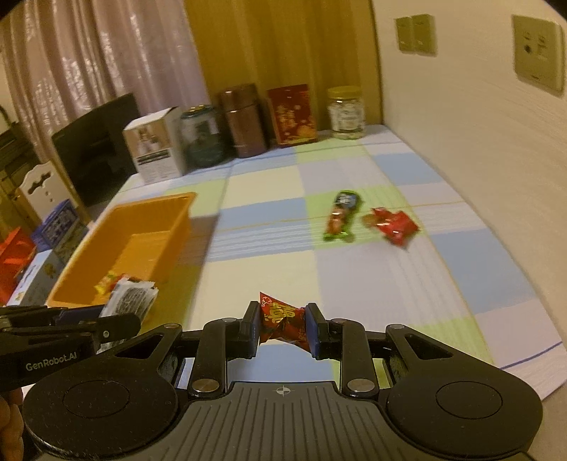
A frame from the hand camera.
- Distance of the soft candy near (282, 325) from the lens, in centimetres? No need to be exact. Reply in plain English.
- In this image, the depth of the soft candy near (282, 325) is roughly 13cm.
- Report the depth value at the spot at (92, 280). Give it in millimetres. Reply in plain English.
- Seen from the camera, the spot at (92, 280) lies at a depth of 387mm.
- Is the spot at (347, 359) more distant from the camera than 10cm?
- no
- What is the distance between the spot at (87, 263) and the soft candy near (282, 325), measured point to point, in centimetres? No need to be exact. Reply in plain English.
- Between the spot at (87, 263) and the soft candy near (282, 325), the distance is 43cm.
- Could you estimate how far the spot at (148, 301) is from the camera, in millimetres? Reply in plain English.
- In camera coordinates, the spot at (148, 301) has a depth of 201mm.
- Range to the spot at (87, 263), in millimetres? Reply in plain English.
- Measured from the camera, the spot at (87, 263) is 386mm away.
